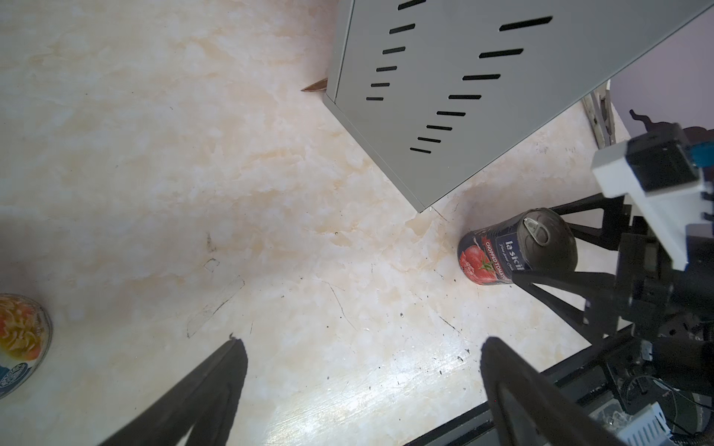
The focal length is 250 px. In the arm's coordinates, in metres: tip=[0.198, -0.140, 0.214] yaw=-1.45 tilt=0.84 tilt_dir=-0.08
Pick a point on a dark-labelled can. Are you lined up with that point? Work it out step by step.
Dark-labelled can: pixel (529, 242)
Going straight down, the gripper lands at: (319, 325)
Offset right in the image ~ 0.203 m
Offset up in the image ~ 0.074 m
Image right, in the arm's axes = (cos(yaw), sin(yaw)) = (cos(-1.45), sin(-1.45)) = (0.121, -0.993)
Image up, in the arm's axes = (-sin(yaw), cos(yaw)) = (0.993, 0.121)
Move = offset right * image right + offset up * image up = 0.203 * (0.121, -0.993) + 0.074 * (0.993, 0.121) = (0.098, -0.193) m
New position = tip + move = (0.198, -0.140) + (0.098, -0.193) = (0.296, -0.333) m
Length of the move = sqrt(0.098**2 + (-0.193)**2) = 0.216 m
Lined up (within 0.02 m)? 0.216 >= 0.02, so no
